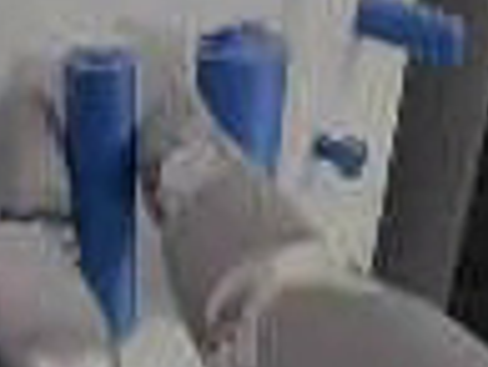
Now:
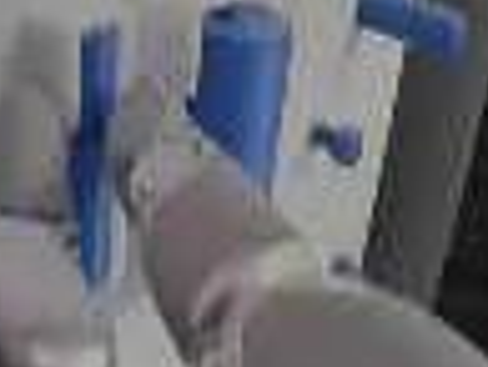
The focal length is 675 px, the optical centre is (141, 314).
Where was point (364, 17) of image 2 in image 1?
[364, 25]
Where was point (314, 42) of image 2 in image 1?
[315, 53]
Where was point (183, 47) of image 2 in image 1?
[182, 65]
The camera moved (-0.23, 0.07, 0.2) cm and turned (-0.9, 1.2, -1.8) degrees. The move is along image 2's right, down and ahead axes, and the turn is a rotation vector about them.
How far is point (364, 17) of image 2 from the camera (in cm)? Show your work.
In image 1: (364, 25)
Lens distortion: too large to triangulate
Estimated depth ≈ 24.9 cm
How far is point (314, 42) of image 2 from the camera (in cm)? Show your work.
In image 1: (315, 53)
Lens distortion: too large to triangulate
Estimated depth ≈ 23.8 cm
